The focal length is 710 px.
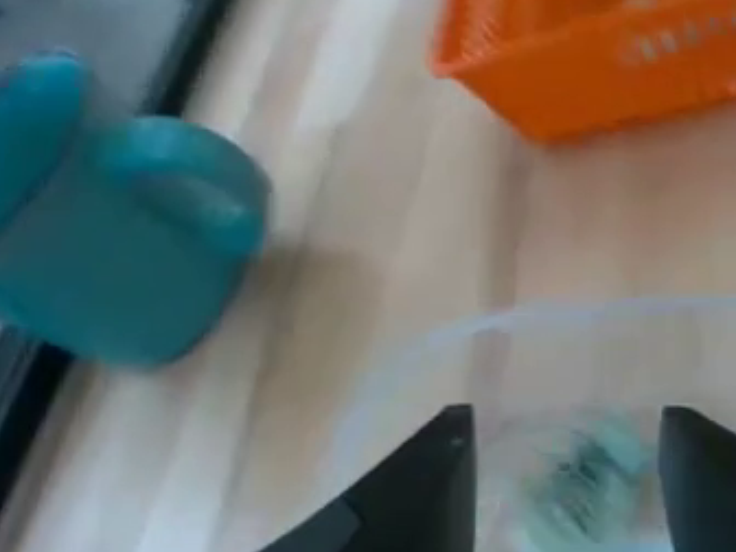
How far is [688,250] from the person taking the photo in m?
0.212

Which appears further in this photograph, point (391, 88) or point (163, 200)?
point (391, 88)

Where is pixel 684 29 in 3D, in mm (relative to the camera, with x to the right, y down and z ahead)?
(94, -74, 200)

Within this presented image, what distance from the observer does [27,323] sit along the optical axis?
305 millimetres

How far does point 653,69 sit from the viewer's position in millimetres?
217

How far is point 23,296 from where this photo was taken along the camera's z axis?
29.0cm

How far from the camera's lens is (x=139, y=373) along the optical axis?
1.134ft

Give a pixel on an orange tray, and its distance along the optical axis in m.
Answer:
[675,12], 0.195 m

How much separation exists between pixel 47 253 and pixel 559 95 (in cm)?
19.0

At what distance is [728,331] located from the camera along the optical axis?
0.629 feet

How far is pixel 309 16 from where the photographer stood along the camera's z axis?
0.430 metres

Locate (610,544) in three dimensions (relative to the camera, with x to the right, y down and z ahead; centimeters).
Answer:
(6.4, 7.2, 17.9)

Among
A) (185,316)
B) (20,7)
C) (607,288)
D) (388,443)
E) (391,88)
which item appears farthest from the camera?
(20,7)

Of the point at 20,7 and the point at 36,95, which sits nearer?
the point at 36,95

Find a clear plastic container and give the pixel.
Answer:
[642, 382]

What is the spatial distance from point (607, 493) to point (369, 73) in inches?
10.08

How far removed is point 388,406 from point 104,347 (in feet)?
0.447

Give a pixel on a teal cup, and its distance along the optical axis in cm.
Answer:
[86,231], 28.3 cm

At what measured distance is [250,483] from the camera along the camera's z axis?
272 millimetres

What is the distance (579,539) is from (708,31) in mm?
152
